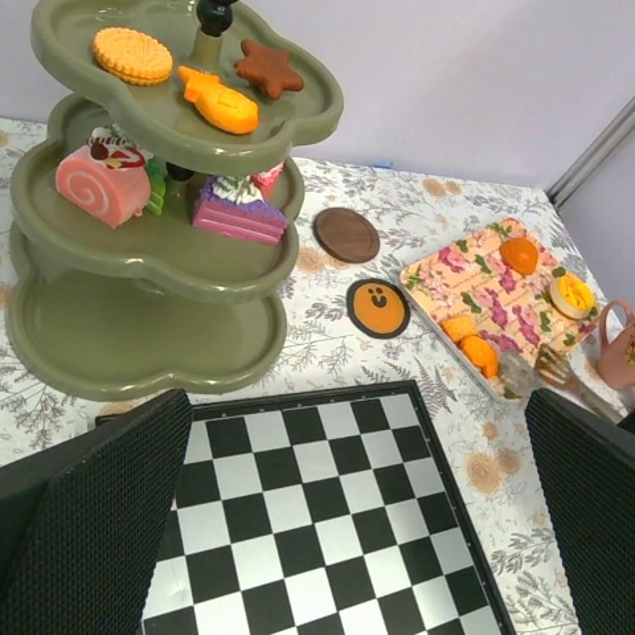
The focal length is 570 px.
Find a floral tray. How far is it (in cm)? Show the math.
Location: (458, 283)
Opposite edges: (453, 243), (537, 348)
Apparent size = sqrt((537 - 453)^2 + (348 - 243)^2) = 134 px
True size ≈ 18.5 cm
Depth = focal length * true size / apparent size = 570 * 18.5 / 134 = 78.7 cm
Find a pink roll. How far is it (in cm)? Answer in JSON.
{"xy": [111, 192], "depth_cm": 40.1}
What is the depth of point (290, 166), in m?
0.539
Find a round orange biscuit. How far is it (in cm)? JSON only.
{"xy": [130, 53], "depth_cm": 35.5}
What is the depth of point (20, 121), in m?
0.612
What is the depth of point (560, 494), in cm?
12.5
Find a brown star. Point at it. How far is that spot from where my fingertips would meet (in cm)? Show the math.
Where the fingertips would meet: at (360, 395), depth ≈ 14.9 cm
Brown star: at (262, 66), depth ≈ 40.0 cm
Ahead = object depth - fingertip depth = 40.0 - 14.9 = 25.1 cm
Right of the fingertips ≈ -7.3 cm
Down from the fingertips ≈ -20.0 cm
Total distance = sqrt(ahead^2 + right^2 + down^2) = sqrt(25.1^2 + (-7.3)^2 + (-20.0)^2) = 32.9 cm
